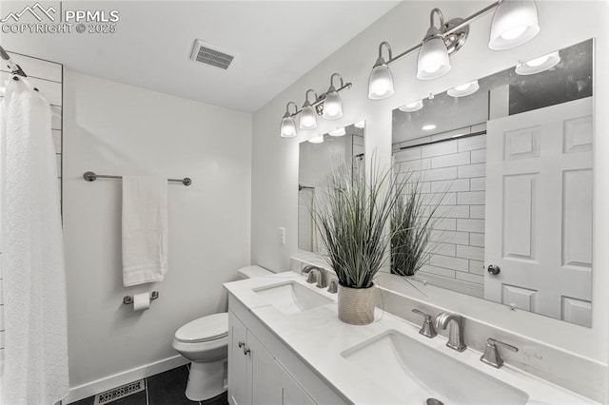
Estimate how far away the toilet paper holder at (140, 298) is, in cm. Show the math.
Edge pixels: (122, 303), (158, 296)
Actual size ≈ 27.4 cm
Apparent size = √((158 - 122)² + (303 - 296)²) = 37 px
Focal length ≈ 250 px
Depth = focal length × actual size / apparent size = 250 × 27.4 / 37 = 185.1 cm
